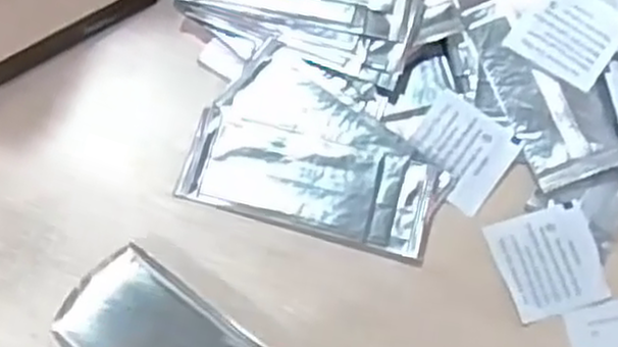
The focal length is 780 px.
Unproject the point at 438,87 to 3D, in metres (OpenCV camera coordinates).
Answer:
(0.068, -0.045, 0.412)

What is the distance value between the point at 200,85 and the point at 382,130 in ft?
0.318

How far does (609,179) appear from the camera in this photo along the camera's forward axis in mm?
400

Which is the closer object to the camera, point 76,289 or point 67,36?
point 76,289

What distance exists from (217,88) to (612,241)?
0.699 feet

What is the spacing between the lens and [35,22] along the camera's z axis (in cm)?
40.8

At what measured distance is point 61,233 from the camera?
371 millimetres

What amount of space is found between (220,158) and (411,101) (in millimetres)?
104

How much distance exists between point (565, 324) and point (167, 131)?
214 millimetres

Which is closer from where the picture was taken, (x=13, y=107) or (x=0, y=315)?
(x=0, y=315)

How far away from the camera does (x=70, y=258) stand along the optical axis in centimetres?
36.8

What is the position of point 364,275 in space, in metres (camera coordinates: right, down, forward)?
(0.027, 0.049, 0.381)

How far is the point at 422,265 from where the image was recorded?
0.383 m

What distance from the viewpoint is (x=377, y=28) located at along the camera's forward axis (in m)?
0.407

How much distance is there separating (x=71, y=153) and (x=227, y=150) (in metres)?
0.077

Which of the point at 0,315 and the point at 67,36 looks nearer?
the point at 0,315

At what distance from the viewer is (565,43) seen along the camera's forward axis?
409 mm

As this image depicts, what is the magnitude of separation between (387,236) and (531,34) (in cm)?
13.4

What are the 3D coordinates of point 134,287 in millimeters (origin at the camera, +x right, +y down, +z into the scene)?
(-81, 53, 365)

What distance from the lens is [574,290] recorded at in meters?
0.379

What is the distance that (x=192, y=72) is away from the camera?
0.406 m
